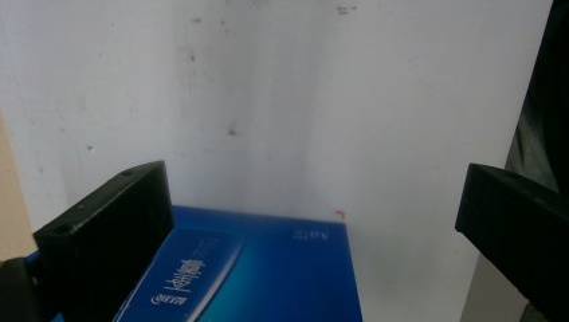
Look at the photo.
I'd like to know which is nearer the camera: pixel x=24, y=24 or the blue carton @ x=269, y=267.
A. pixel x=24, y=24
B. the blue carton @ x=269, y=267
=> B
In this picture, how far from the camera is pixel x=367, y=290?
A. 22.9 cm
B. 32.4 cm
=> B
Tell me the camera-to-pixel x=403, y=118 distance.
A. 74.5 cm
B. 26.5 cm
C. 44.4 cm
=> B
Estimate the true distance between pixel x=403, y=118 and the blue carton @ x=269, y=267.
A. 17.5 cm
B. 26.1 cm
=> A
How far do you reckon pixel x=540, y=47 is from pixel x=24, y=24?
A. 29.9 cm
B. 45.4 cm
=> B
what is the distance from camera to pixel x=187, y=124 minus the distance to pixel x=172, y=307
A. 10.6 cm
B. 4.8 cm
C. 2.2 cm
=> A
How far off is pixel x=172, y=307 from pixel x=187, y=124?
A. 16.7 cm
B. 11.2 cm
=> A
